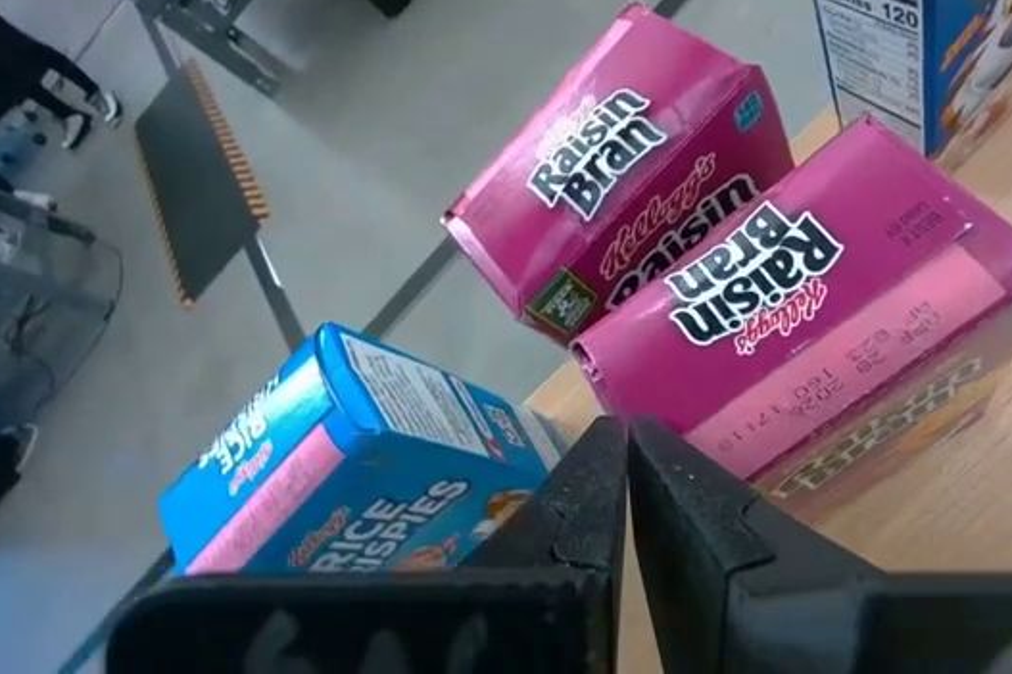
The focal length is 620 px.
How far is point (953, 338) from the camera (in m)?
0.096
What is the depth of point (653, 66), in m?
0.131
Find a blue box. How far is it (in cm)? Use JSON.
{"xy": [945, 50], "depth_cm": 16.3}
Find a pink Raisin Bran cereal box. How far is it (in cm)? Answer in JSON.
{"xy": [651, 146], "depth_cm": 12.8}
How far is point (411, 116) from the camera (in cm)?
204.4
